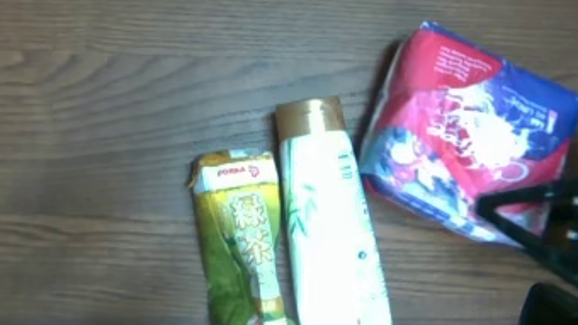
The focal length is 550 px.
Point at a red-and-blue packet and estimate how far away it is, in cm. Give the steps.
Location: (475, 123)
Endpoints: (428, 217), (505, 60)
Apparent span = sqrt((505 - 428)**2 + (217 - 60)**2) = 175 px
True span ~ 12.3 cm
Depth = focal length * true span / apparent span = 550 * 12.3 / 175 = 38.7 cm
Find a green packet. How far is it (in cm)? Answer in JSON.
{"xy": [237, 182], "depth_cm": 37.2}
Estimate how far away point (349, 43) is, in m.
0.44
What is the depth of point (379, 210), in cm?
42.2
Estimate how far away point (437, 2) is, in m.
0.45
